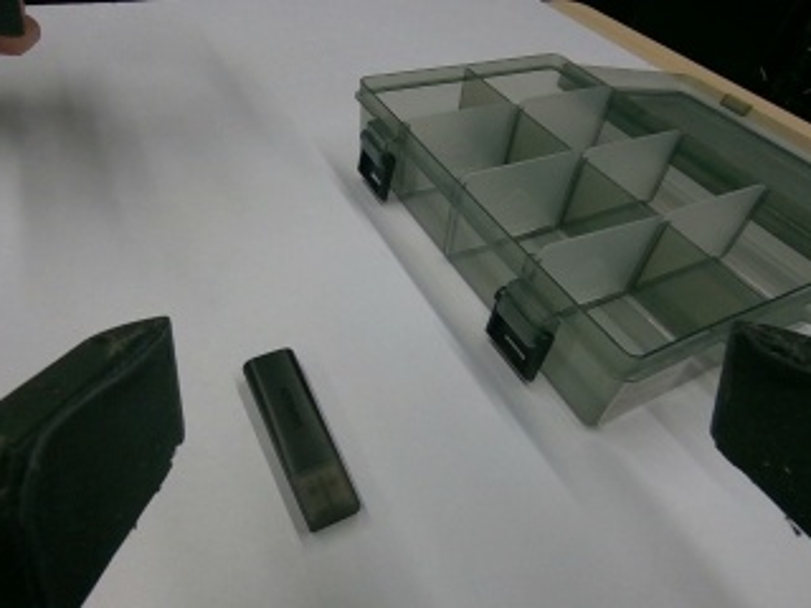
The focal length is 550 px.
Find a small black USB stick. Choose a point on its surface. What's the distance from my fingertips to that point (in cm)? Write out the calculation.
Where the fingertips would meet: at (443, 335), depth ≈ 11.2 cm
Small black USB stick: at (307, 457), depth ≈ 16.7 cm
Forward = object depth − fingertip depth = 16.7 − 11.2 = 5.5 cm
Right of the fingertips ≈ -3.7 cm
Down from the fingertips ≈ 4.0 cm
Straight-line distance = √(forward² + right² + down²) = √(5.5² + (-3.7)² + 4.0²) = 7.7 cm
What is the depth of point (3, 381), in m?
0.185
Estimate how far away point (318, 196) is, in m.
0.273
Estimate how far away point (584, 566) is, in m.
0.159
